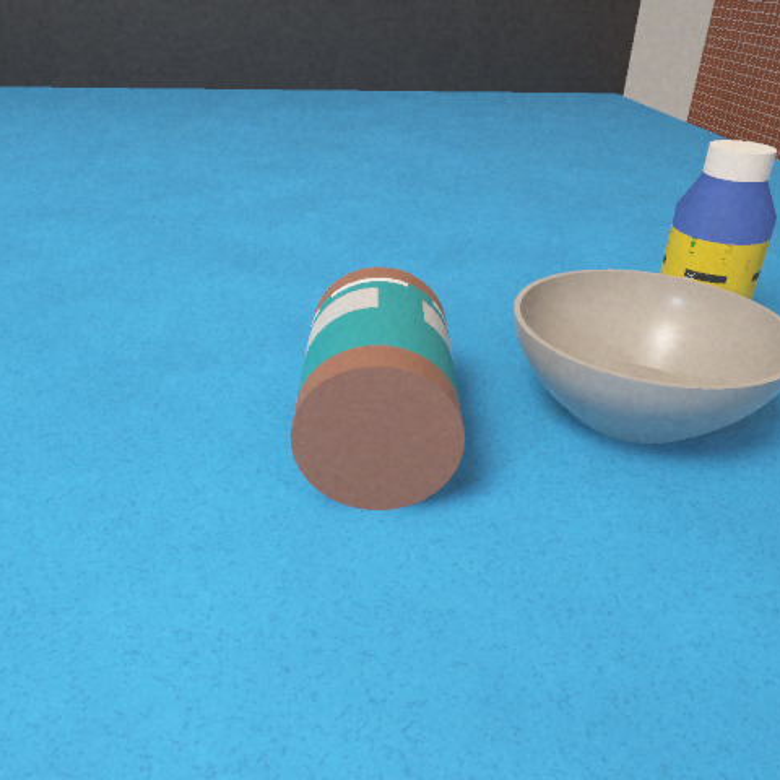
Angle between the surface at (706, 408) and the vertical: 20°
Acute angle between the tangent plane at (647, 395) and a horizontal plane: 77°
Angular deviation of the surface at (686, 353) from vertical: 41°
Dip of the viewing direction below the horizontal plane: 30°
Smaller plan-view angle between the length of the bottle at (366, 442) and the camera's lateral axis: 90°
